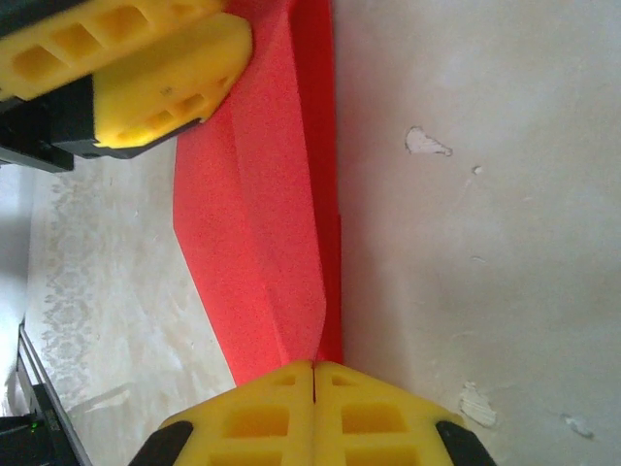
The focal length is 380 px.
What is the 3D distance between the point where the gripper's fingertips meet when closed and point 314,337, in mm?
12

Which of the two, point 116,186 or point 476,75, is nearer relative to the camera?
point 476,75

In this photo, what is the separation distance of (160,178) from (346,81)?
0.12 meters

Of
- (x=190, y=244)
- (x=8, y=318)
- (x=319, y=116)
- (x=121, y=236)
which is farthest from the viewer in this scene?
(x=8, y=318)

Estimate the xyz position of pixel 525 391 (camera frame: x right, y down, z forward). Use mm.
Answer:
(38, 27, 67)

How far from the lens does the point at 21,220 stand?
0.56 m

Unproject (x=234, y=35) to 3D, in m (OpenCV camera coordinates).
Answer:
(-0.023, -0.061, 0.114)

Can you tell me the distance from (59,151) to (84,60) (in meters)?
0.06

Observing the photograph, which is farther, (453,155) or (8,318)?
(8,318)

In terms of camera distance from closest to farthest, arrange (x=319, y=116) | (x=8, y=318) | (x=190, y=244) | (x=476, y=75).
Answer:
(x=476, y=75)
(x=319, y=116)
(x=190, y=244)
(x=8, y=318)

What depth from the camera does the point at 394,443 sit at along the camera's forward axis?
0.190 ft

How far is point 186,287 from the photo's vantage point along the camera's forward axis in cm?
16.5

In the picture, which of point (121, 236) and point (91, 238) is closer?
point (121, 236)

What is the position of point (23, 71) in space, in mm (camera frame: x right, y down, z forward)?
(-66, -38, 87)

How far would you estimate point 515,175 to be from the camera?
0.07 meters

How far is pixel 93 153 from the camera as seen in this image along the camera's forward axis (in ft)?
0.46

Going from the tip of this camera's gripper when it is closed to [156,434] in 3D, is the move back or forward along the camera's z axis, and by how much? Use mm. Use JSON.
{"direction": "back", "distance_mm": 33}

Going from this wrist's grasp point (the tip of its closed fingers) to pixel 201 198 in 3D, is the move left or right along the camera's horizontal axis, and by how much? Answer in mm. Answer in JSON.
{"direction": "left", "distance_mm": 45}

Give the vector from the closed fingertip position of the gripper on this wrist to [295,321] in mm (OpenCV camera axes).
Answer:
(-5, -11, 15)

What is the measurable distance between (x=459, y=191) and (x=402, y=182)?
0.01 meters

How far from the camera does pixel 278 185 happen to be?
112mm

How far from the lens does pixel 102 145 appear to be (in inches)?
5.07

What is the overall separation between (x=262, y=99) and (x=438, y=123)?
57mm

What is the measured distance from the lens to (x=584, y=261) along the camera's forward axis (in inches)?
2.39

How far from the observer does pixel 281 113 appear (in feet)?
0.36

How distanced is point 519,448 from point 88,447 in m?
0.31

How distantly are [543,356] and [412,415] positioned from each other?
0.02 metres
